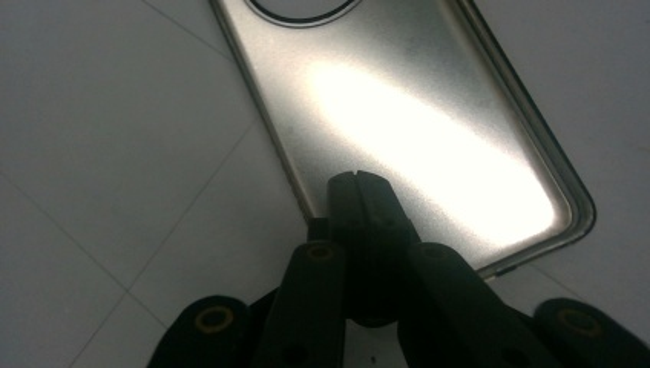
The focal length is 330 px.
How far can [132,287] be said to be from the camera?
0.12 meters

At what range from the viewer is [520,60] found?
11.3 cm

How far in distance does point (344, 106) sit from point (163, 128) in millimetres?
71

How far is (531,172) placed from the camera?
4.26 inches

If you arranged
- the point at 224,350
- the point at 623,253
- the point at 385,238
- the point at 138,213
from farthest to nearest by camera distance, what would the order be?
the point at 138,213 > the point at 623,253 > the point at 385,238 > the point at 224,350

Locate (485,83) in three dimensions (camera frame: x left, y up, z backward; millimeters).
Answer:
(-55, 34, -114)

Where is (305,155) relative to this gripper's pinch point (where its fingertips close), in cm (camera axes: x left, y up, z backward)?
(1.6, 1.7, -0.8)

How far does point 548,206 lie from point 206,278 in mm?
119

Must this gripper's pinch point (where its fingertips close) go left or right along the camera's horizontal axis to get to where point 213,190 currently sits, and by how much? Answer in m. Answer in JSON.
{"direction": "left", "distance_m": 0.050}

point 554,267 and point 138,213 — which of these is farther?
point 138,213

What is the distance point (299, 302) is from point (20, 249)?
14.2 centimetres

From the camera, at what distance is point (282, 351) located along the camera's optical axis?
0.05 meters

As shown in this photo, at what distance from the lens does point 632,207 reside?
0.10m

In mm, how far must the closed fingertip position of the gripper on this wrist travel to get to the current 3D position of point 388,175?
16

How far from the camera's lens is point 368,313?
3.07 inches

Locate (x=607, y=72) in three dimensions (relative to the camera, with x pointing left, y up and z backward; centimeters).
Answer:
(-9.3, 3.6, -10.9)

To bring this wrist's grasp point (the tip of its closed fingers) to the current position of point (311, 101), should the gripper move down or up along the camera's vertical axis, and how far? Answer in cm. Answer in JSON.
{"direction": "up", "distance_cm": 3.6}

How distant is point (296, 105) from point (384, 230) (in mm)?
66

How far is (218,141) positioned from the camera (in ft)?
0.41

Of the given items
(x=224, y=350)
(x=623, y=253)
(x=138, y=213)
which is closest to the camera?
(x=224, y=350)

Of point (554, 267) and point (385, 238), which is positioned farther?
point (554, 267)

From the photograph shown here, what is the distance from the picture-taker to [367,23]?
0.404 ft

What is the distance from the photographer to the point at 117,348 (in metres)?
0.12

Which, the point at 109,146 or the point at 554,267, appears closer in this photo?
the point at 554,267

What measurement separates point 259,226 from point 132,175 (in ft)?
0.18

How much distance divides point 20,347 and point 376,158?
15.4 centimetres

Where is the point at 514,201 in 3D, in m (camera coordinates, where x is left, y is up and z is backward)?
(-0.062, -0.006, -0.108)
